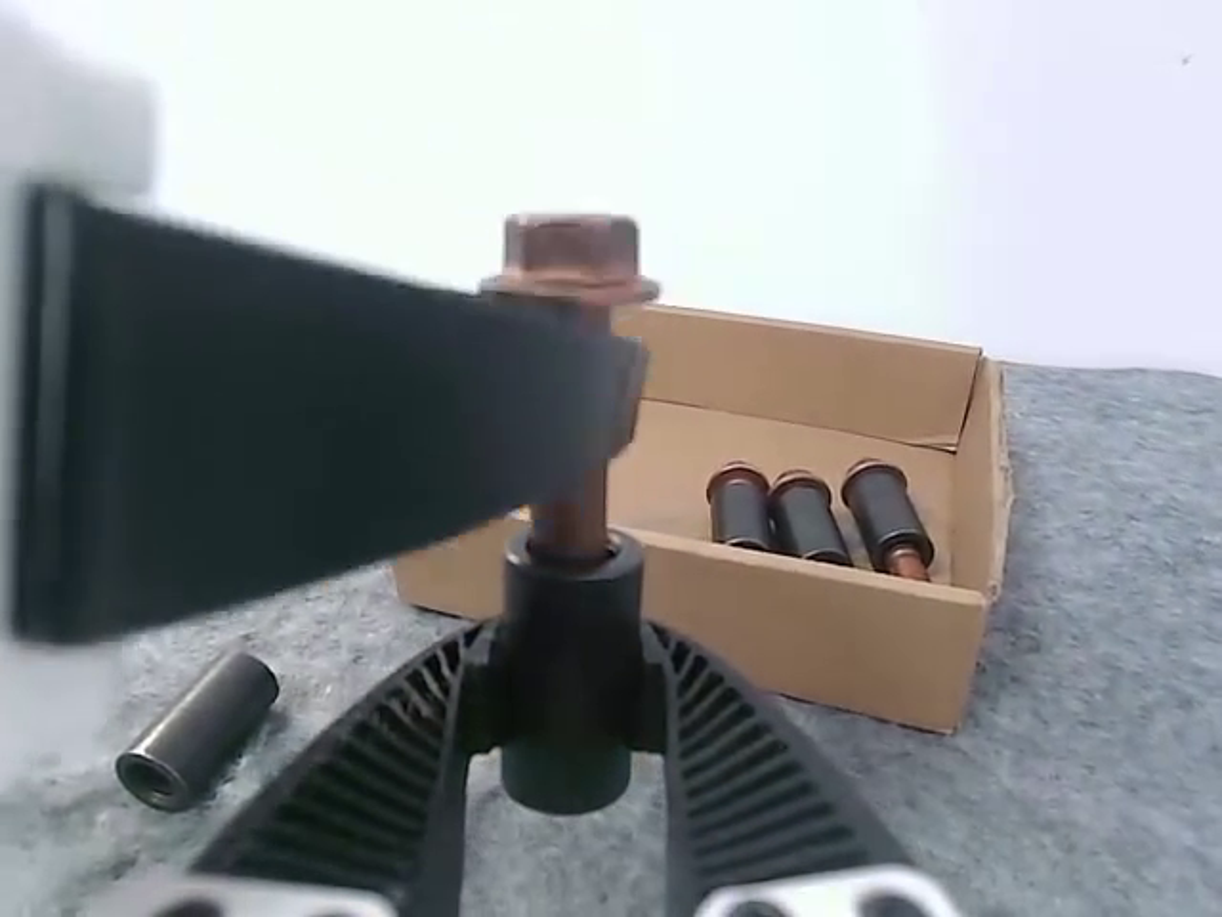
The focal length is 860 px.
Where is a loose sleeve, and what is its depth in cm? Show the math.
Pixel: (197, 730)
Edges: (174, 705), (232, 763)
Size in the image = √((232 − 174)² + (763 − 705)²) = 82 px
True size ≈ 1.9 cm
Distance from the camera = focal length × true size ÷ size in the image = 860 × 1.9 ÷ 82 = 19.9 cm
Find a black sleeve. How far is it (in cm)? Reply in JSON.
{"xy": [569, 669], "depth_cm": 11.2}
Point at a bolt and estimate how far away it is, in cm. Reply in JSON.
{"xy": [569, 507], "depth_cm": 10.9}
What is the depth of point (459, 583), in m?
0.252
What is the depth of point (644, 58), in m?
0.380
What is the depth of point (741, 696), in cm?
10.4
